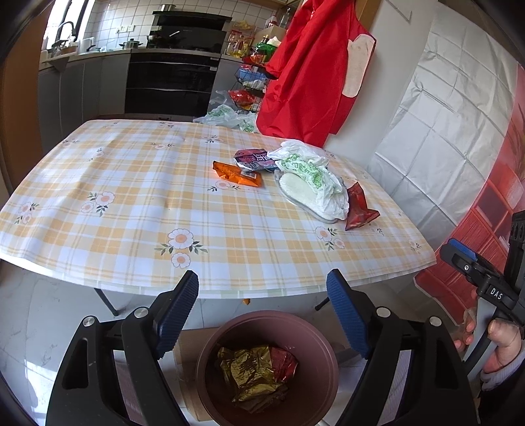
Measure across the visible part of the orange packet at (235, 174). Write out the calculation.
Actual size: about 10.9 cm
Endpoints: (214, 169), (261, 181)
Size in the image = sqrt((261 - 214)^2 + (181 - 169)^2) = 49 px
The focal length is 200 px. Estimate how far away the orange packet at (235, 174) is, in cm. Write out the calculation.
Depth = focal length * actual size / size in the image = 200 * 10.9 / 49 = 44.5 cm
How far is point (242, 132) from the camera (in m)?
0.667
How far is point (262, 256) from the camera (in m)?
0.306
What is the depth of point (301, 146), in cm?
43.0
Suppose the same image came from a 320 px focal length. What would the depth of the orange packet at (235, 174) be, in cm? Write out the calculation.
Depth = focal length * actual size / size in the image = 320 * 10.9 / 49 = 71.2 cm
